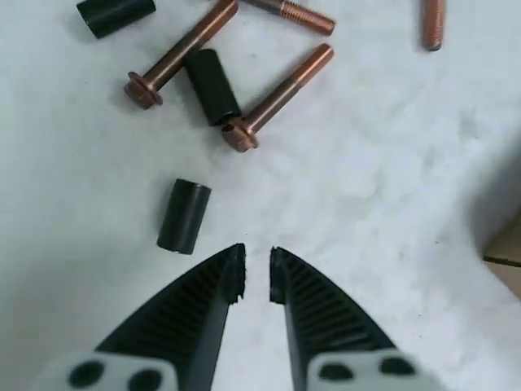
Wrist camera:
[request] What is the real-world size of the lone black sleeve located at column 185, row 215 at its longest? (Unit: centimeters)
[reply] 3 centimeters
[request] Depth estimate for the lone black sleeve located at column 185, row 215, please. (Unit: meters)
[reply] 0.17 meters
